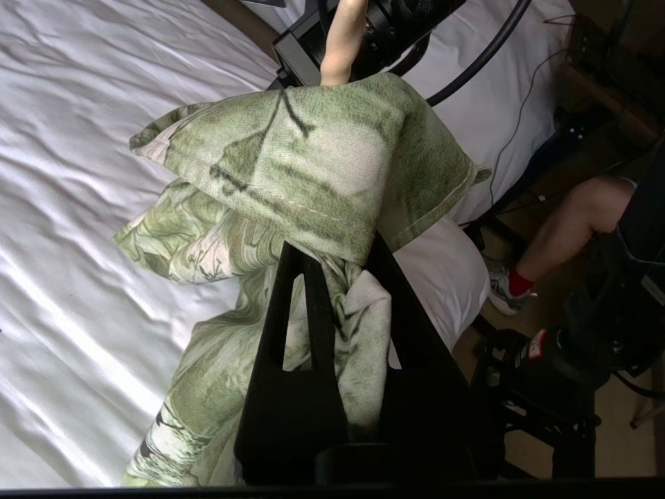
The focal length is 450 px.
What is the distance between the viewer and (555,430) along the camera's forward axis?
0.550m

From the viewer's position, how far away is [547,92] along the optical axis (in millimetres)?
1187

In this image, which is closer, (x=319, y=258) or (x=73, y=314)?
(x=319, y=258)

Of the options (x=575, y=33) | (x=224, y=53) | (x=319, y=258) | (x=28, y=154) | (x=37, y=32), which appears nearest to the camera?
(x=319, y=258)

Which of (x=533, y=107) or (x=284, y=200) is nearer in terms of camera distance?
(x=284, y=200)

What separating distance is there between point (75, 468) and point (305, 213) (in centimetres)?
30.6

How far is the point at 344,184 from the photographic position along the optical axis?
0.120 m

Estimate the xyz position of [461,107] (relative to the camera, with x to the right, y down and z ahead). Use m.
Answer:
(0.314, -0.352, 1.141)

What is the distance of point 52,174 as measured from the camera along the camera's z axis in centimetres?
43.1

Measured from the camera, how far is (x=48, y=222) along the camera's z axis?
0.400 meters

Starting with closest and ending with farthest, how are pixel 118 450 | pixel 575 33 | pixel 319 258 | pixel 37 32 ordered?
pixel 319 258, pixel 118 450, pixel 37 32, pixel 575 33

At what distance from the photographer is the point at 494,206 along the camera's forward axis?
4.383ft

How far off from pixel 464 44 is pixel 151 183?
956 mm

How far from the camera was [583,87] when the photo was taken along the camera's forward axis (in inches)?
36.81

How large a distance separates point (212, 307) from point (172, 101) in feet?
0.982

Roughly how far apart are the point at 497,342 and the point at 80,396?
0.497 m

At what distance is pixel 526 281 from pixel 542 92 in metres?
0.578

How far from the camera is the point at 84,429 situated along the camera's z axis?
0.321 metres

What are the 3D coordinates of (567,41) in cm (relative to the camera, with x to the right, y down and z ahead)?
(52.4, -46.9, 105.8)

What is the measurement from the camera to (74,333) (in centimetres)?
35.7

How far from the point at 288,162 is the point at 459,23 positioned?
122.5 centimetres

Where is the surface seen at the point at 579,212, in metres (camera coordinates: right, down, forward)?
(0.659, -0.100, 1.267)
